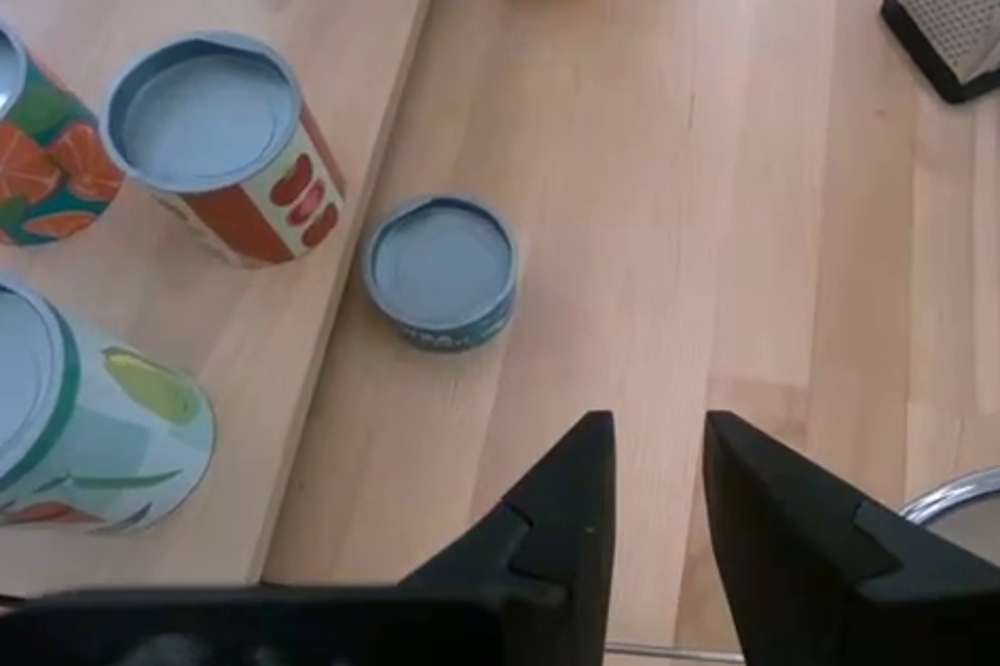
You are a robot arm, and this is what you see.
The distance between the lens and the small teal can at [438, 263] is 0.298m.
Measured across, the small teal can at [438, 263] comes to 0.065m.
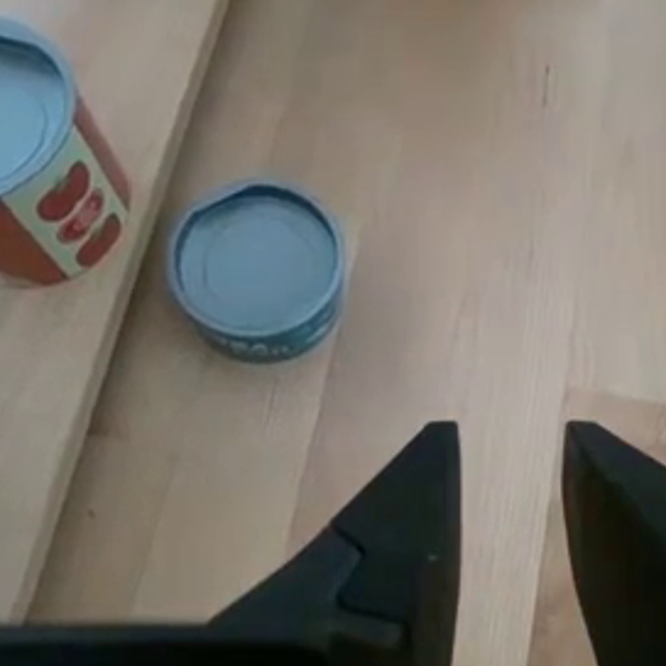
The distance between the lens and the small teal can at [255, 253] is 0.299m.
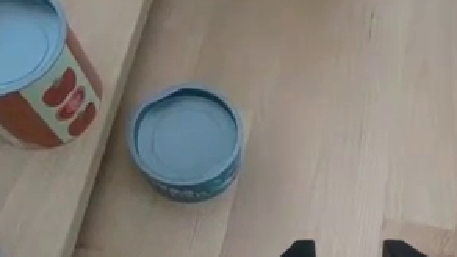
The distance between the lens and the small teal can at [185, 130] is 0.297m.
